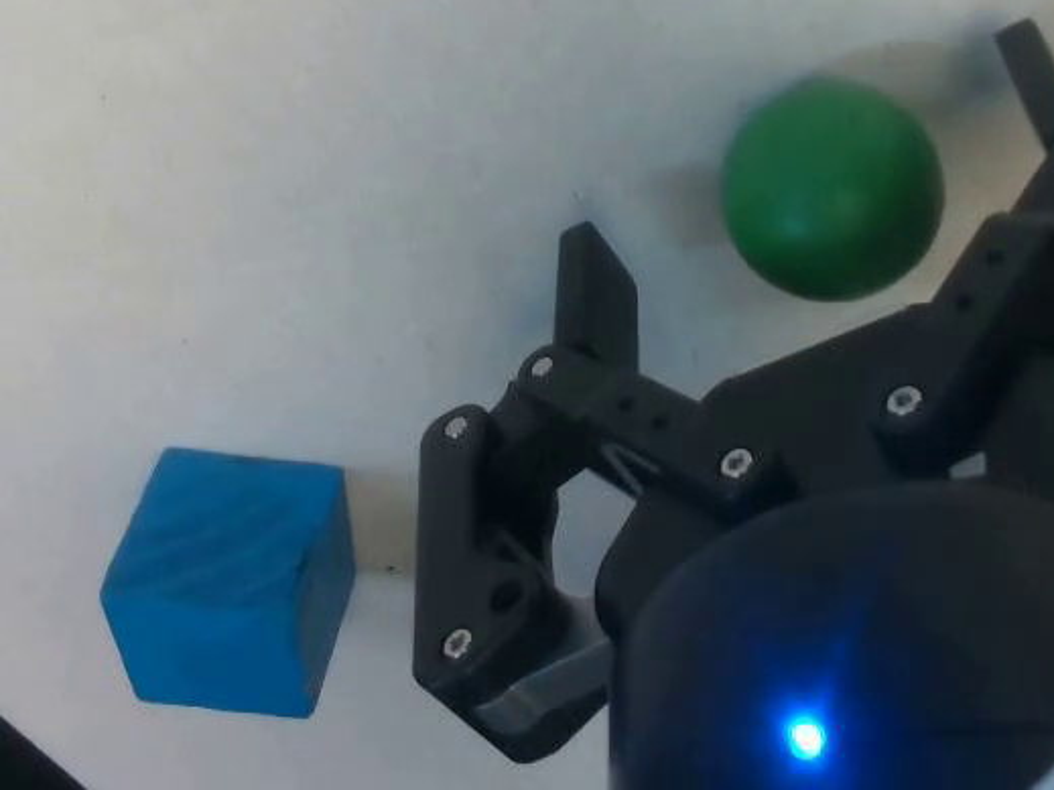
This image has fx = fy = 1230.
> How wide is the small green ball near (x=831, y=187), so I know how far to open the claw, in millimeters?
I'd put it at 41 mm.
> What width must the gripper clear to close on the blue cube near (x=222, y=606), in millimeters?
About 68 mm across.
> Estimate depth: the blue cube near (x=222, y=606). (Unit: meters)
That's 0.309 m.
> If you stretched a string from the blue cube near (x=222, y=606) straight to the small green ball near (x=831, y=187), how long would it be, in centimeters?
Looks like 19.0 cm.
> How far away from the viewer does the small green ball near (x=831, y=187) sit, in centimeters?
22.1 cm, roughly.
